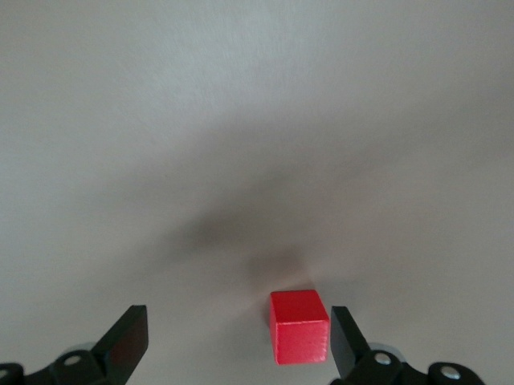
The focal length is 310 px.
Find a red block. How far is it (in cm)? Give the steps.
Pixel: (299, 326)
Edge pixels: (298, 291), (301, 363)
Apparent size = sqrt((301 - 298)**2 + (363 - 291)**2) = 72 px
Physical size ~ 6.7 cm
Depth = focal length * physical size / apparent size = 310 * 6.7 / 72 = 28.8 cm
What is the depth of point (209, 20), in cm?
24.5
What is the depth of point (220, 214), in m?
0.293
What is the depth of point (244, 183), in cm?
28.6
